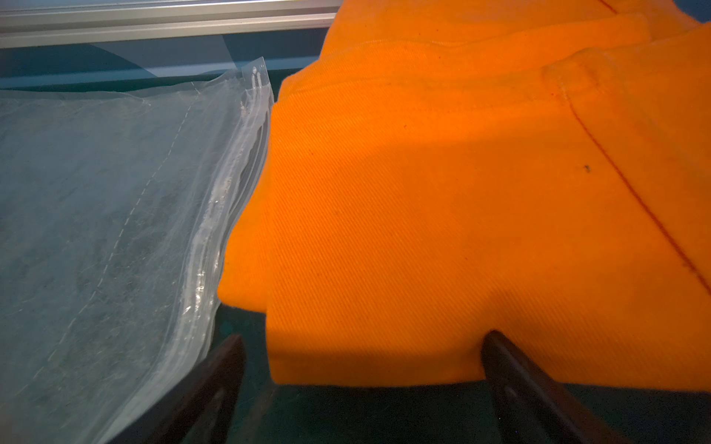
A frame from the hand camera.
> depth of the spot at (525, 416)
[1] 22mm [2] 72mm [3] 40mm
[2]
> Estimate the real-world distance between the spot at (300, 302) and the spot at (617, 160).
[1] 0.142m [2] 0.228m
[1]
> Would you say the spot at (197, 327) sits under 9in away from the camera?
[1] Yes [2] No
[1]
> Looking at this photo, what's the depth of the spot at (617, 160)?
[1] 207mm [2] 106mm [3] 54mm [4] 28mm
[2]
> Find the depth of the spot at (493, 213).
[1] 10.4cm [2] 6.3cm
[1]
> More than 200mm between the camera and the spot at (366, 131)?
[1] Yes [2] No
[2]
